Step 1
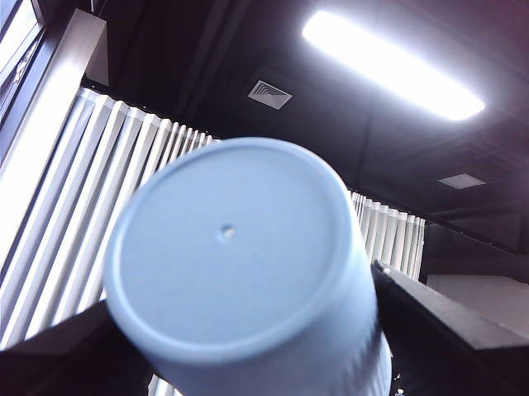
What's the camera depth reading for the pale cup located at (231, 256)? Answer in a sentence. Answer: That's 85 millimeters.
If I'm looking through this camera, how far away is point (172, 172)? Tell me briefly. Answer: 101 millimeters.
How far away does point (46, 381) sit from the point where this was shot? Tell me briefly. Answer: Maybe 70 millimeters.
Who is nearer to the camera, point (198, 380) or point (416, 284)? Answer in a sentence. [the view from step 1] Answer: Point (198, 380) is nearer the lens.
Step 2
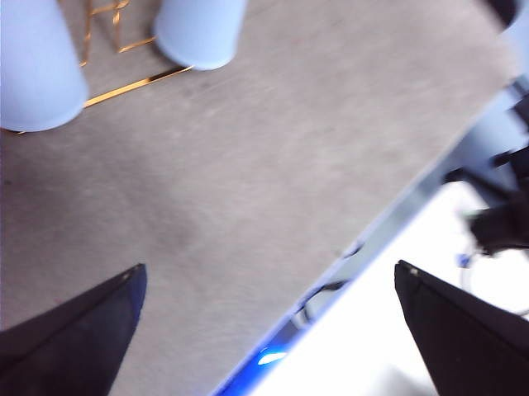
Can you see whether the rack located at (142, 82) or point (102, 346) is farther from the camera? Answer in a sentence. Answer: The more distant is the rack located at (142, 82).
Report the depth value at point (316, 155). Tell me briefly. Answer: Roughly 462 millimeters.
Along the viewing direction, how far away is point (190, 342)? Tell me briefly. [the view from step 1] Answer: Looks like 76 millimeters.
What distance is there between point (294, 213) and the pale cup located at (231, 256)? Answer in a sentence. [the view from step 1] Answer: They're about 18 millimeters apart.
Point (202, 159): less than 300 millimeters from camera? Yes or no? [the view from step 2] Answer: No.
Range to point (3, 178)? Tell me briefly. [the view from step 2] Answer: 320 millimeters or so.
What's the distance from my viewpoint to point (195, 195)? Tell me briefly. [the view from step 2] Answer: Somewhere near 384 millimeters.
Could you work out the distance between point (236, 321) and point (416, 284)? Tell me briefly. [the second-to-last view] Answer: Looks like 60 millimeters.
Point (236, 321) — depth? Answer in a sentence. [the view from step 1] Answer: It's 77 millimeters away.
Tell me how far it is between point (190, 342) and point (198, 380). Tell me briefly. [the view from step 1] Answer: Around 9 millimeters.
